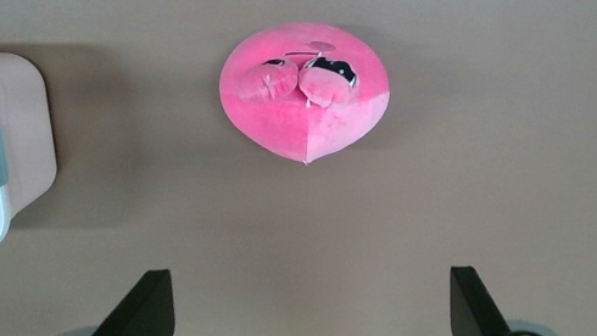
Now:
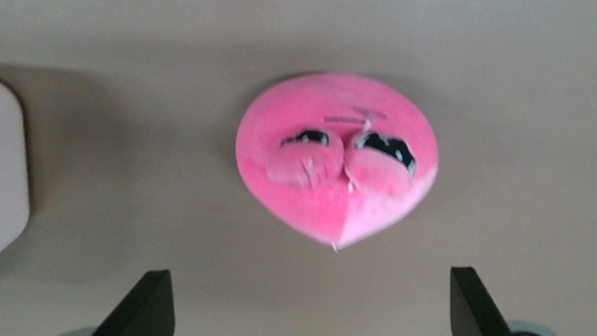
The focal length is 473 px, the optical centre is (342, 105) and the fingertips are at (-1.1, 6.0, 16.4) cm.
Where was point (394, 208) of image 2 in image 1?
[347, 120]
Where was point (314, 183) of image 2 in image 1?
[273, 95]
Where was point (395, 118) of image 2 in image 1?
[344, 50]
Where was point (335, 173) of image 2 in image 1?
[291, 88]
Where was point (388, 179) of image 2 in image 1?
[331, 88]
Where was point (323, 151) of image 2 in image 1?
[278, 69]
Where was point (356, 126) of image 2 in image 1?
[310, 56]
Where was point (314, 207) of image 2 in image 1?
[281, 125]
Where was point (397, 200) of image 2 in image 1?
[343, 105]
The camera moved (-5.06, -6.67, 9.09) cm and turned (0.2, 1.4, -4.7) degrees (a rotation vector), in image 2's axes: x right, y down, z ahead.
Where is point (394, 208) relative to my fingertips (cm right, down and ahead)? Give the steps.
In image 1: (347, 120)
Lens distortion: small
With the camera's turn undone = (347, 120) rotated by (-0.2, -1.4, 4.7) degrees = (334, 122)
Disparity in y = 122 - 208 = -86 px
Pixels from centre = 122 - 105 = 17 px
Depth = (focal length * move down - pixels from centre * move ahead) / disparity = (473 * (-6.67) - 17 * 9.09) / (-86) = (-3154.91 - 154.53) / (-86) = -3309.44 / (-86) = 38.5 cm
Right of the camera = (x - centre x) * depth / focal length = (394 - 342) * 38.5 / 473 = 4.2 cm
Down from the camera = (y - centre y) * depth / focal length = (208 - 105) * 38.5 / 473 = 8.4 cm
From the fingertips = (right, down, depth) - fingertips = (4.2, 8.4, 38.5) - (-1.1, 6.0, 16.4) = (5.3, 2.4, 22.1) cm
Is that point where the fingertips would close? no
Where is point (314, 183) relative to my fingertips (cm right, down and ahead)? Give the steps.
In image 1: (273, 95)
Lens distortion: small
With the camera's turn undone = (273, 95) rotated by (-0.2, -1.4, 4.7) degrees = (262, 90)
Disparity in y = 90 - 183 = -93 px
Pixels from centre = 90 - 105 = -15 px
Depth = (focal length * move down - pixels from centre * move ahead) / disparity = (473 * (-6.67) - (-15) * 9.09) / (-93) = (-3154.91 - (-136.35)) / (-93) = -3018.56 / (-93) = 32.5 cm
Right of the camera = (x - centre x) * depth / focal length = (314 - 342) * 32.5 / 473 = -1.9 cm
Down from the camera = (y - centre y) * depth / focal length = (183 - 105) * 32.5 / 473 = 5.4 cm
From the fingertips = (right, down, depth) - fingertips = (-1.9, 5.4, 32.5) - (-1.1, 6.0, 16.4) = (-0.8, -0.6, 16.1) cm
Is that point where the fingertips would close? no
